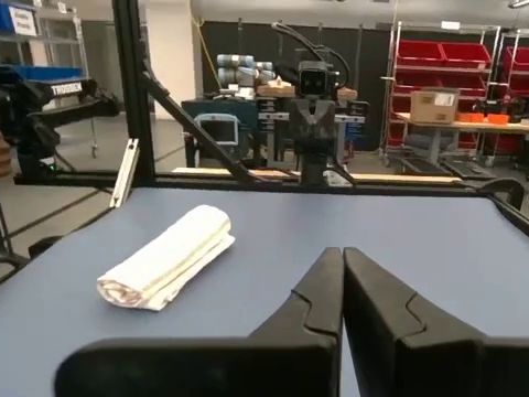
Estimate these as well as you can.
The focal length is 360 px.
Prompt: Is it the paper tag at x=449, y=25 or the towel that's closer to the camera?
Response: The towel is in front.

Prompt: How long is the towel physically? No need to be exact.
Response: 18 centimeters end to end.

